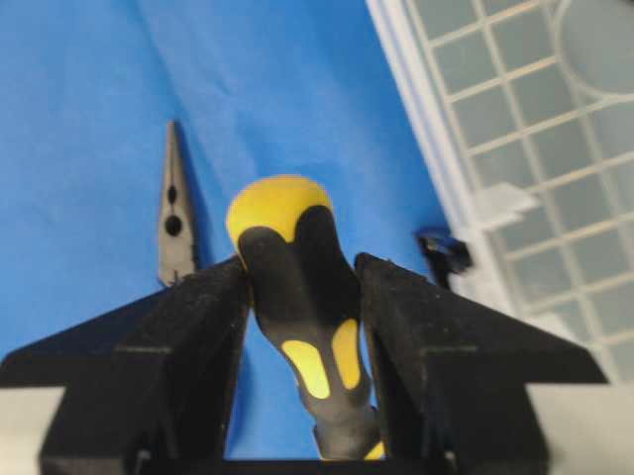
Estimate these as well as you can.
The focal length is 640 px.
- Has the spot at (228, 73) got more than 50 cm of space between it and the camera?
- no
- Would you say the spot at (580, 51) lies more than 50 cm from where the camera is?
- no
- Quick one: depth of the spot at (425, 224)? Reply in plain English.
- The camera sees the spot at (425, 224) at a depth of 28.5 cm.
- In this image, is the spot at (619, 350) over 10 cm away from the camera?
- yes
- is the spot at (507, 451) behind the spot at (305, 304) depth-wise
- no
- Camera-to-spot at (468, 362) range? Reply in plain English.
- The spot at (468, 362) sits 8.6 cm from the camera.
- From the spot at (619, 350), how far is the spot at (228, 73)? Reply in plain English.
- The actual distance between the spot at (619, 350) and the spot at (228, 73) is close to 21.3 cm.
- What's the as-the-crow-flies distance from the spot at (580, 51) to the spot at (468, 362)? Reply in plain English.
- A straight line from the spot at (580, 51) to the spot at (468, 362) would be 21.9 cm long.
